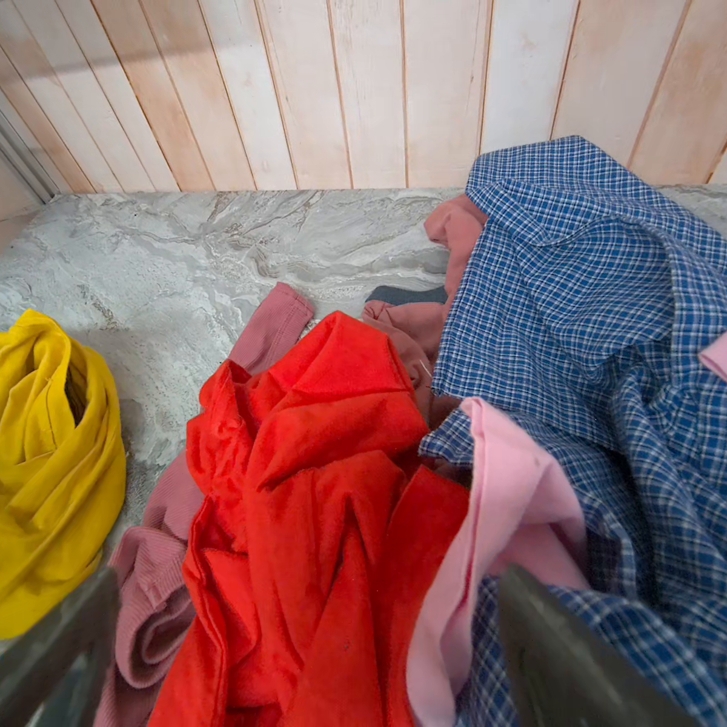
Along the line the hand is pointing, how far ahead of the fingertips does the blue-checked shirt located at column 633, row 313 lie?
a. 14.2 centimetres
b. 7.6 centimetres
a

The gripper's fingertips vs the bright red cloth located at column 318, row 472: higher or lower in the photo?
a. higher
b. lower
b

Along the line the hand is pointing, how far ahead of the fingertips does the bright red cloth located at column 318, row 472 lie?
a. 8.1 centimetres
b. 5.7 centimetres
a

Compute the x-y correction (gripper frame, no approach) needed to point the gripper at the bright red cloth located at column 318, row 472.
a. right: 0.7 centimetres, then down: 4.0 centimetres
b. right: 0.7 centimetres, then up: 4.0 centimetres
a

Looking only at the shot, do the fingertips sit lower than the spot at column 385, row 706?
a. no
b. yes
a

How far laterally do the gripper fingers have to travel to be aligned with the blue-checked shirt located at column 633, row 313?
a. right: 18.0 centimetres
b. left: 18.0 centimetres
a

